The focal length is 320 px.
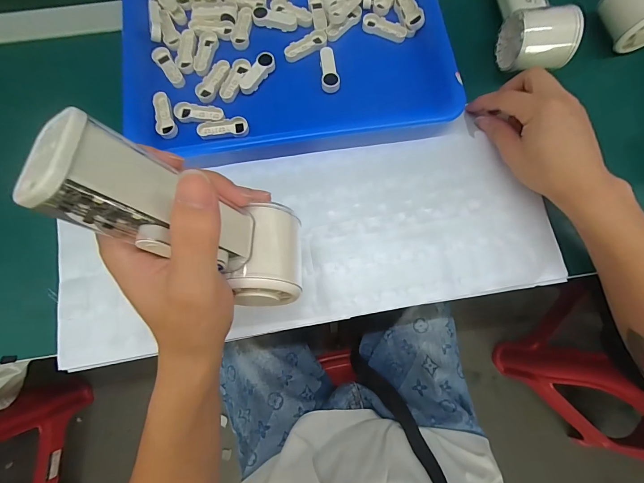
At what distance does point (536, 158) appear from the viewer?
0.28m

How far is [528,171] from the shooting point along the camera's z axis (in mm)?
296

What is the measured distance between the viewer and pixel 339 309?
300 millimetres

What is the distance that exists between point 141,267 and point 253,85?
0.829 ft

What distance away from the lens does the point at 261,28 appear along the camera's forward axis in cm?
36.4

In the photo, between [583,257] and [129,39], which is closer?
[583,257]

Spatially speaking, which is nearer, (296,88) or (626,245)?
(626,245)

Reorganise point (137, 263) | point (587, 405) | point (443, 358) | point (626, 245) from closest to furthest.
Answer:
1. point (137, 263)
2. point (626, 245)
3. point (443, 358)
4. point (587, 405)

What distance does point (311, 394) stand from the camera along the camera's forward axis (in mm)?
462

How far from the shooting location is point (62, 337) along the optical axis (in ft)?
0.98

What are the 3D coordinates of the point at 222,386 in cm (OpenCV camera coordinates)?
(-14.4, 21.2, 47.1)

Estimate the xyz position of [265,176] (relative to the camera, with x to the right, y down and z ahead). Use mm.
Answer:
(-57, -66, 328)

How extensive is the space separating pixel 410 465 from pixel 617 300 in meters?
0.28

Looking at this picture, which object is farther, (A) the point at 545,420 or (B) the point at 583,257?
(A) the point at 545,420

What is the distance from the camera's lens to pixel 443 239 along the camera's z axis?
317 mm

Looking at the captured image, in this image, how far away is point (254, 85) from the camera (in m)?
0.34

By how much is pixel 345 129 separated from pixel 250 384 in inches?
13.85

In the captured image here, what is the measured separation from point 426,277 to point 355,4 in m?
0.31

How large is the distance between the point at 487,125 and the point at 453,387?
339mm

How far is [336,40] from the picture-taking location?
361 millimetres

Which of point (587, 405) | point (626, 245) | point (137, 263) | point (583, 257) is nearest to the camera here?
point (137, 263)

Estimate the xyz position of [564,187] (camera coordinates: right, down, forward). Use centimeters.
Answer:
(20.4, -4.6, 27.3)

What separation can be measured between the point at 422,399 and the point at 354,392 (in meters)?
0.09
